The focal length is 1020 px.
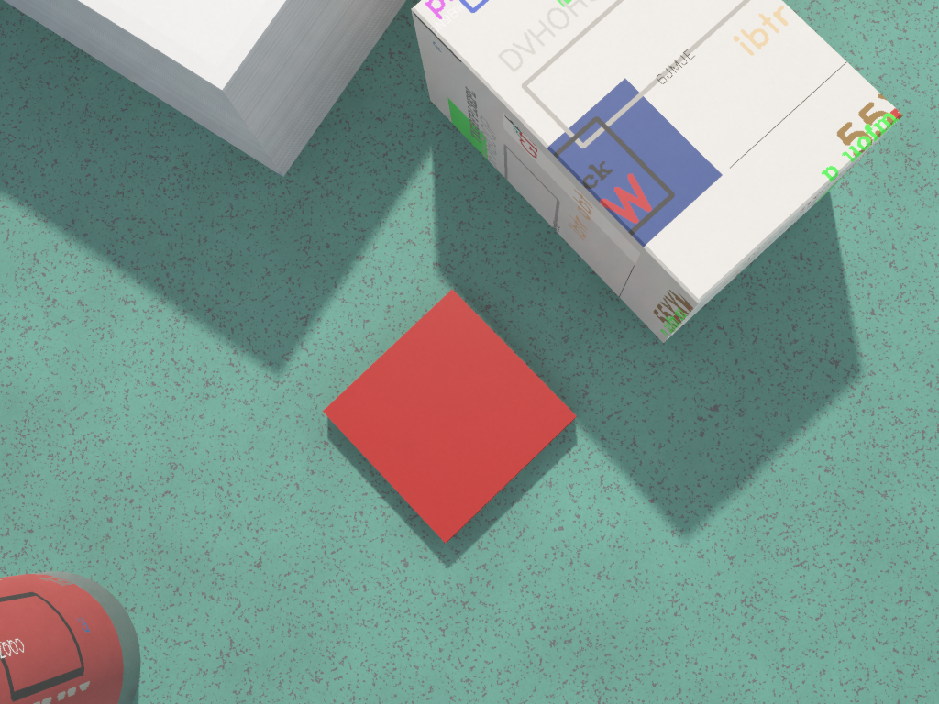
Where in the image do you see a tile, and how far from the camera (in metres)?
[449,415], 0.332 metres

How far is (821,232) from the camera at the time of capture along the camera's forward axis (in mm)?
345

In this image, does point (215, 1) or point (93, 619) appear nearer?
point (93, 619)

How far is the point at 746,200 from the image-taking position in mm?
278

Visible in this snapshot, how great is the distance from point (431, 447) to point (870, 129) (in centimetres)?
16.2

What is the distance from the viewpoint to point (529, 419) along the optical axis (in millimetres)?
331

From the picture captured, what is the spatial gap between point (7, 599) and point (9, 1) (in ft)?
0.709

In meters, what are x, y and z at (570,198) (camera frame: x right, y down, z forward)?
(0.030, -0.046, 0.302)

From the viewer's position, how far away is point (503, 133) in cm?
31.0

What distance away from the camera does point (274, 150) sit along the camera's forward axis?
0.338 meters

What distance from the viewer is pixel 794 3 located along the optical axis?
35.8 centimetres

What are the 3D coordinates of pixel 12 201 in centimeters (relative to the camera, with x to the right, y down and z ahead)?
(-16.2, -5.3, 36.0)

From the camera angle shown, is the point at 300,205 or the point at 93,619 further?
the point at 300,205

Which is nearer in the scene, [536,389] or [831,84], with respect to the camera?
[831,84]

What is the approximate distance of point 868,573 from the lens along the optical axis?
1.073 ft

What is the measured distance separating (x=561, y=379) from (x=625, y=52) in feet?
0.358

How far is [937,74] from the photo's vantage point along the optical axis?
0.351 metres

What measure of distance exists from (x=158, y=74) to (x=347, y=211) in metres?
0.075
